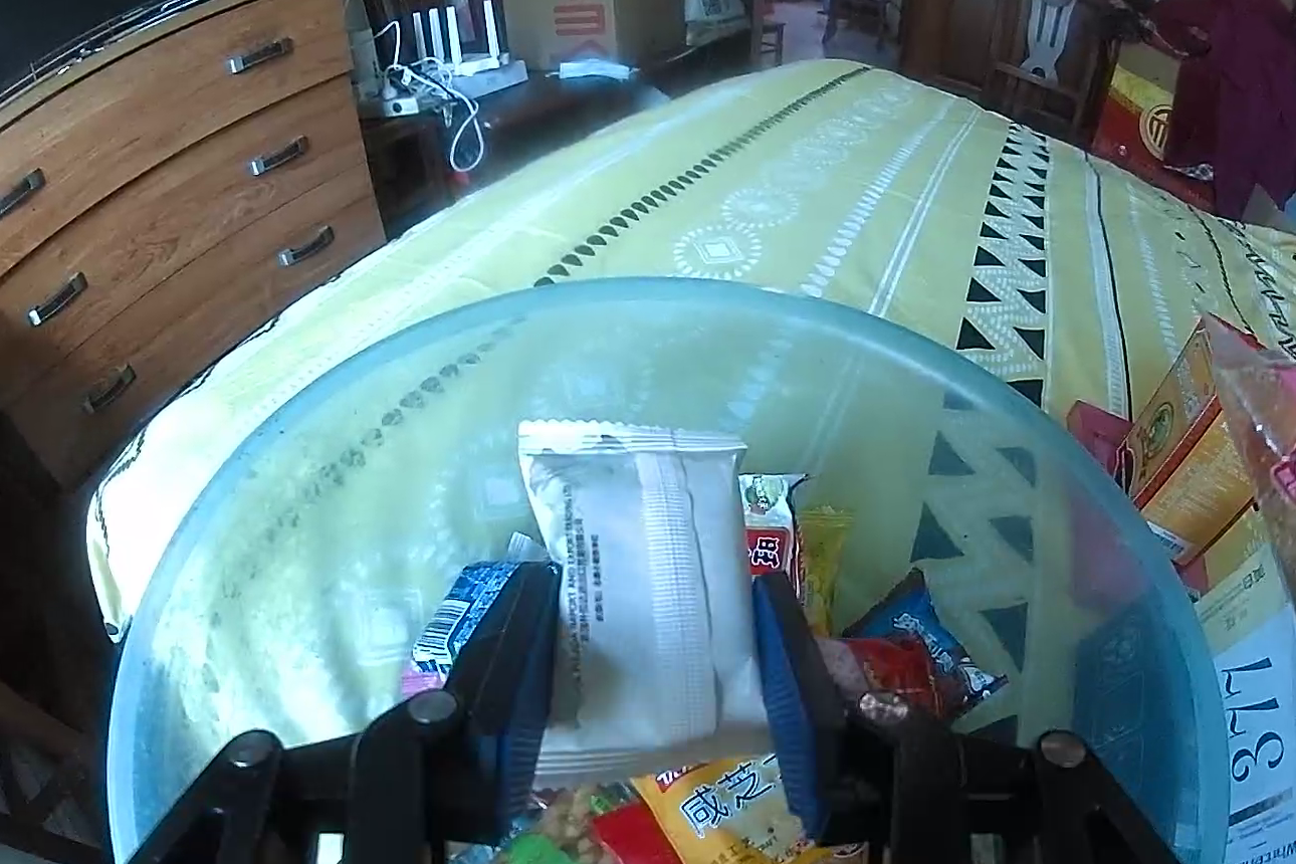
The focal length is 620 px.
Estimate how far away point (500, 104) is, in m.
1.16
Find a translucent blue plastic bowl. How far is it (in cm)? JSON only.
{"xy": [1008, 407], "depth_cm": 22.7}
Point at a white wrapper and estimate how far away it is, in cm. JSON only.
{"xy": [646, 578], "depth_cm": 11.0}
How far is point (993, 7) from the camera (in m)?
1.30
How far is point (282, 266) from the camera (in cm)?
90.3
